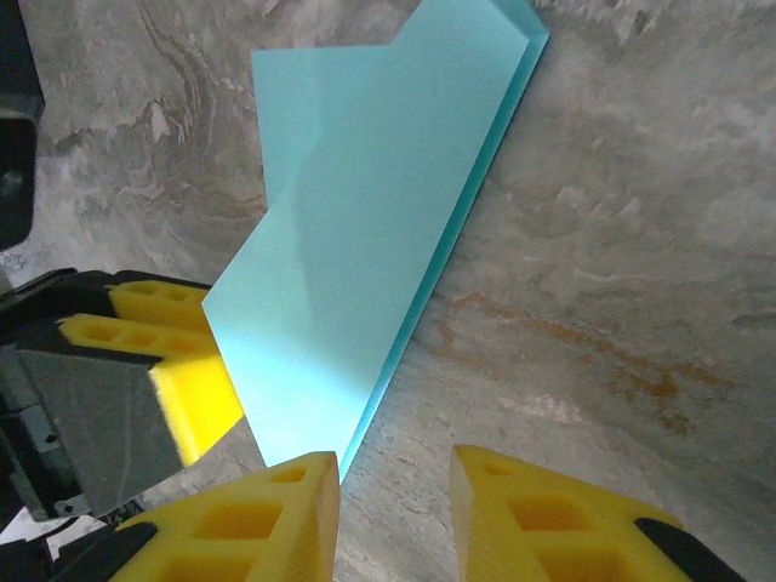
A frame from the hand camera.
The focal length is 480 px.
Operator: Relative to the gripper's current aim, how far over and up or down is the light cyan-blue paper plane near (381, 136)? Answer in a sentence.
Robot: You point straight at the light cyan-blue paper plane near (381, 136) after moving 0.3 cm to the left and 5.8 cm up.
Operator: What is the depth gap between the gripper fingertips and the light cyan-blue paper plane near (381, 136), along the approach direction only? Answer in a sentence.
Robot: The gripper's remaining advance to be level with the light cyan-blue paper plane near (381, 136) is 4.5 cm.
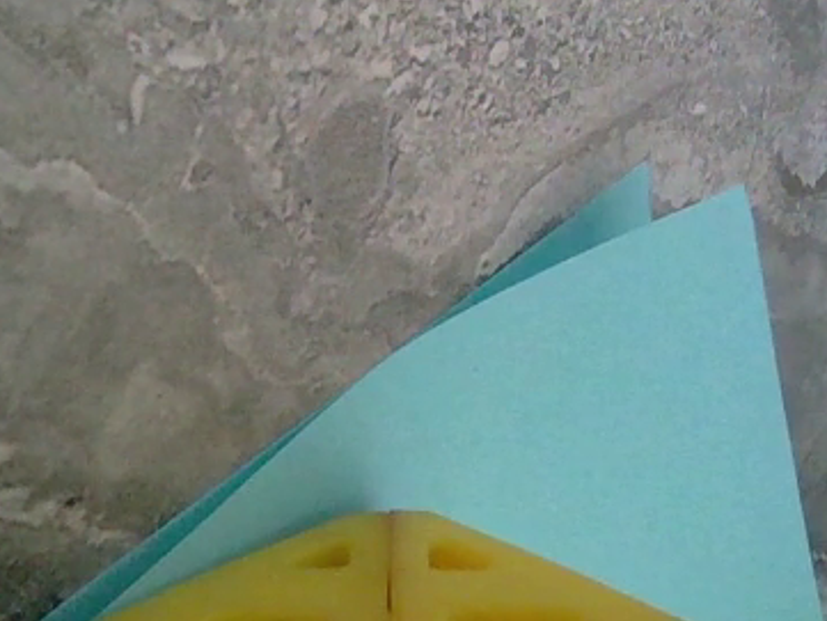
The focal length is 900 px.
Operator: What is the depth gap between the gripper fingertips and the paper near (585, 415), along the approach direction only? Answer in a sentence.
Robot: The gripper's remaining advance to be level with the paper near (585, 415) is 3.1 cm.
